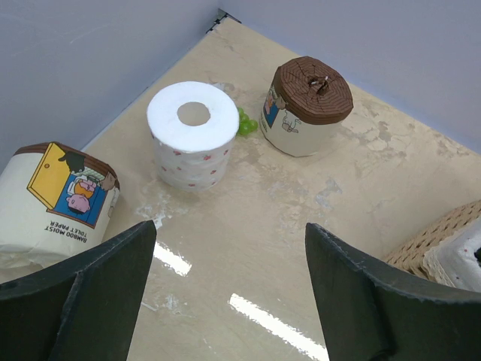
(1) distance left right from fingers to the picture roll at (x=56, y=195)? (Unit: cm)
Solution: I'd say 18.0 cm left.
(2) Which direction, left or right, aligns the end effector with the brown-topped roll at (x=304, y=105)?
Solution: That's right.
(3) What's the sideways correction so the jaws line up with the white roll at (x=192, y=131)? (Unit: cm)
Solution: 5.3 cm left, more or less.
